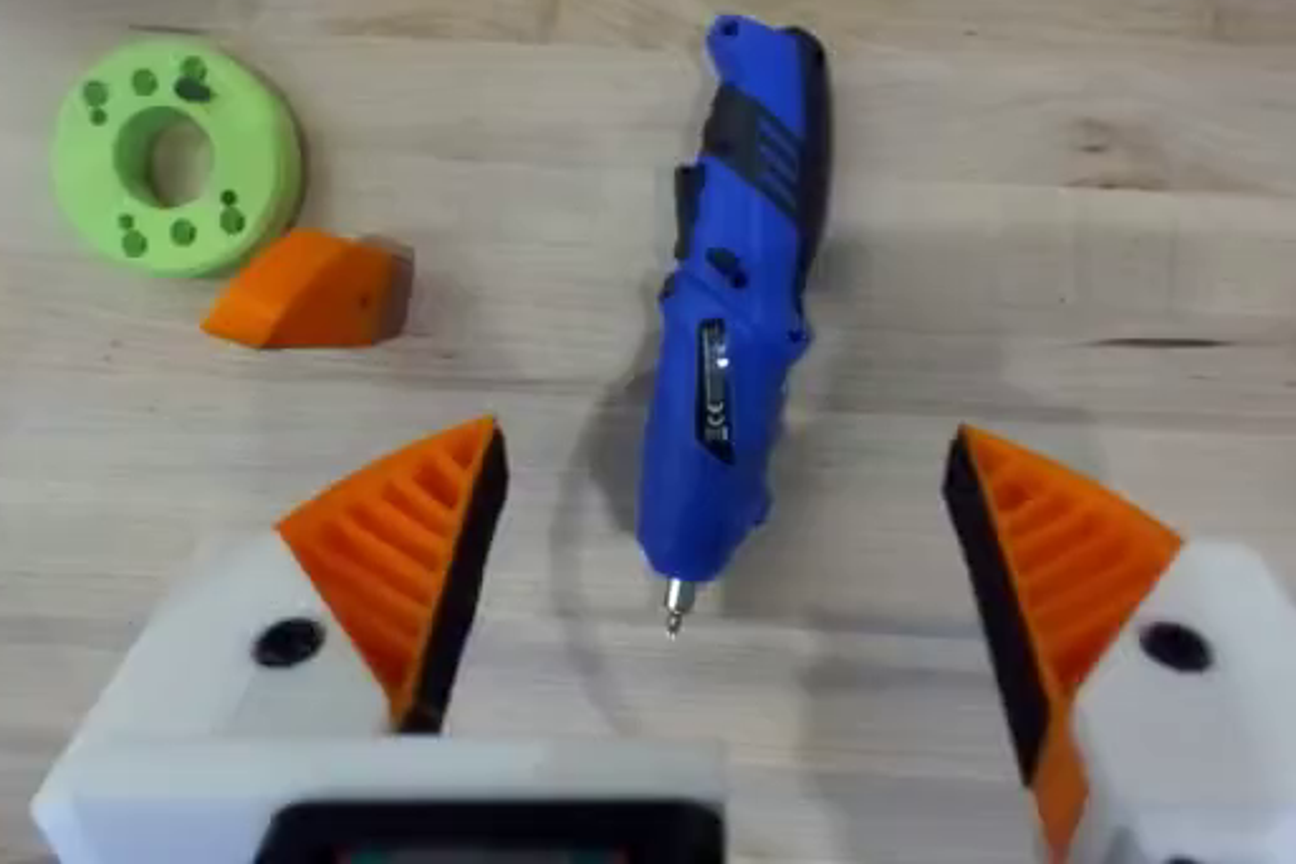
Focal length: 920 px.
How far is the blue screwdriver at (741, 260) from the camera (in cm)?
32.5
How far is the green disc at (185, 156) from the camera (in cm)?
33.8
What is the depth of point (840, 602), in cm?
36.9
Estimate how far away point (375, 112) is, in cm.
36.3
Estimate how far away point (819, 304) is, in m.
0.362
